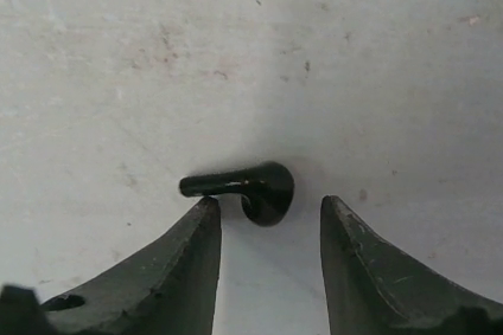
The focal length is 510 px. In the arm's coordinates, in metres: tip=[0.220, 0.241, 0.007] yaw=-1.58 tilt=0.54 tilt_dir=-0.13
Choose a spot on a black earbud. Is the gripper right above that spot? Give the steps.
Black earbud: at (263, 182)
Spot straight below the gripper: (267, 206)
Gap right in the image ≈ -0.001 m
Gap up in the image ≈ 0.009 m
Image right, in the arm's axes = (cos(yaw), sin(yaw)) = (cos(-1.58), sin(-1.58)) = (-0.009, -1.000)
Image up, in the arm's axes = (-sin(yaw), cos(yaw)) = (1.000, -0.009)
Move = gap right × image right + gap up × image up = -0.001 × (-0.009, -1.000) + 0.009 × (1.000, -0.009) = (0.009, 0.001) m
Goal = tip + move = (0.220, 0.241) + (0.009, 0.001) = (0.229, 0.242) m
Distance to move = √(0.009² + 0.001²) = 0.009 m
Lined up (within 0.02 m)? 0.009 < 0.02, so yes
